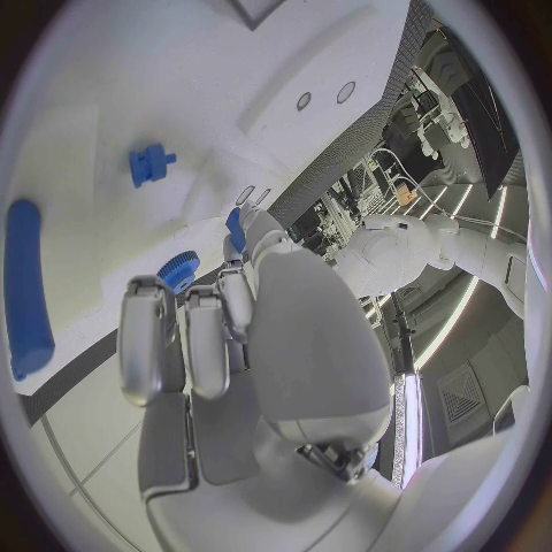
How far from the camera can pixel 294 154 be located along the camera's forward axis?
15.0 cm

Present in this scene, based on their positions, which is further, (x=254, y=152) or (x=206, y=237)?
(x=206, y=237)

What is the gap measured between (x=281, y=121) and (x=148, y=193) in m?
0.098

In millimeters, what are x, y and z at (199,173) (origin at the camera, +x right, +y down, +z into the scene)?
(-48, -55, 89)

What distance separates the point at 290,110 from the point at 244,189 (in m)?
0.075

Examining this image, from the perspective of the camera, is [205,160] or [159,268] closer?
[205,160]

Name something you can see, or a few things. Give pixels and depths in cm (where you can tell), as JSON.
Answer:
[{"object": "long bar", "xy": [25, 288]}, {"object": "gear", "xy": [177, 274], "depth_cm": 16.6}]

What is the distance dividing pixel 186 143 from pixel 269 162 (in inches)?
3.43

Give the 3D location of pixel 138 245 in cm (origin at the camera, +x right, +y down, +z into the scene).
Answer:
(-10.3, -1.9, 9.5)

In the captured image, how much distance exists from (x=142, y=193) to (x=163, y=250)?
72 millimetres

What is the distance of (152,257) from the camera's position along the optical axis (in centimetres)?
12.0

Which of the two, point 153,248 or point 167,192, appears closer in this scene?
point 167,192

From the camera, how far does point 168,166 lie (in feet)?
0.223

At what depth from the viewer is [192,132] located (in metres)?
0.062

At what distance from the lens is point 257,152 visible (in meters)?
0.111

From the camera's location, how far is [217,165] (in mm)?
95

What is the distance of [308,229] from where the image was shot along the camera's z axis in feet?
5.382

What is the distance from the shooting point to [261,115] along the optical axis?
80 mm
